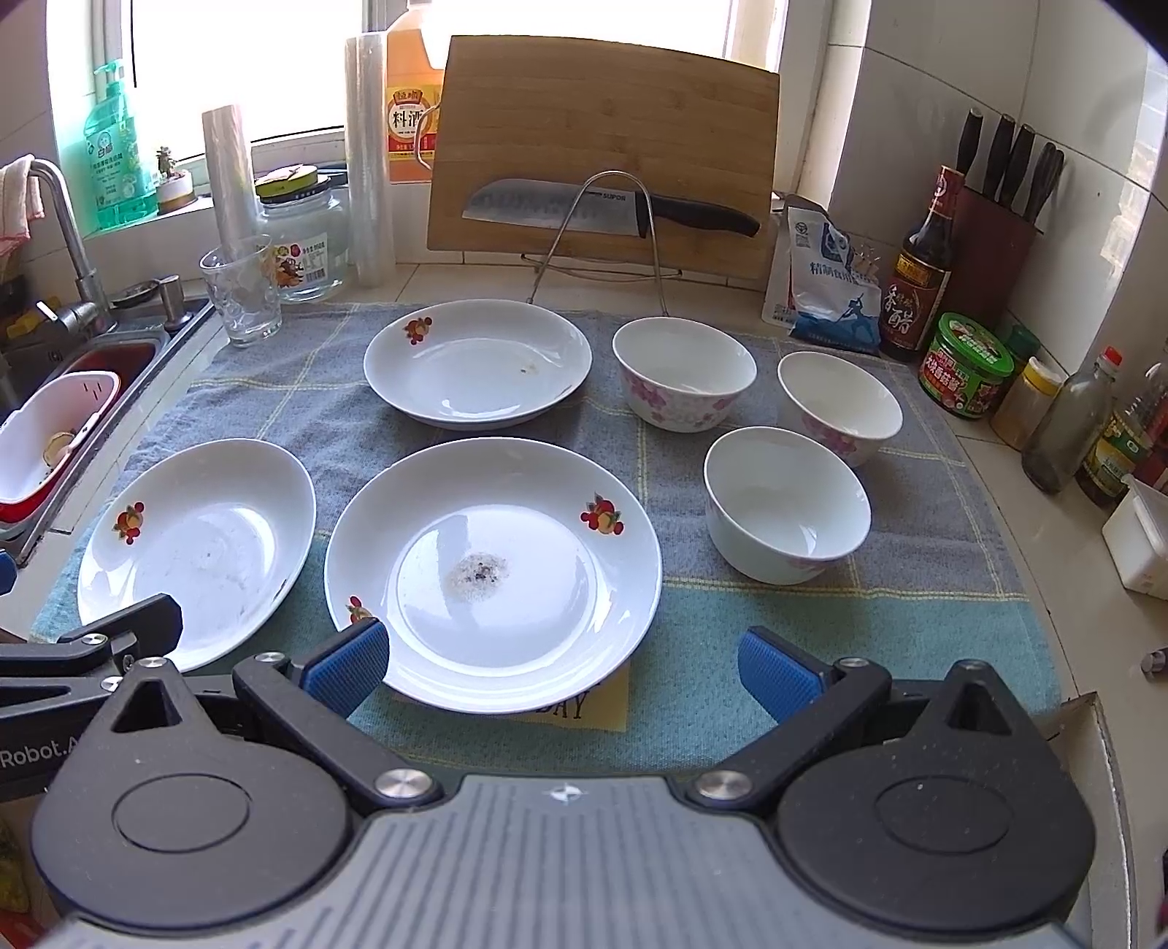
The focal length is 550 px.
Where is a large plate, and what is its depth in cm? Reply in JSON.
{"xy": [464, 363], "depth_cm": 45.3}
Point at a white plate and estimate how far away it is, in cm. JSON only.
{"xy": [512, 591], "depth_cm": 30.2}
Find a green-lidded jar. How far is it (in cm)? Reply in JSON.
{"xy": [967, 363], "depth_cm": 44.4}
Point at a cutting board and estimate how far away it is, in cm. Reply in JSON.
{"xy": [529, 106], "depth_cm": 44.8}
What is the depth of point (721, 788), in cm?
5.5
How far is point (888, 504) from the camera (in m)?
0.378
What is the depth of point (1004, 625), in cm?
30.0
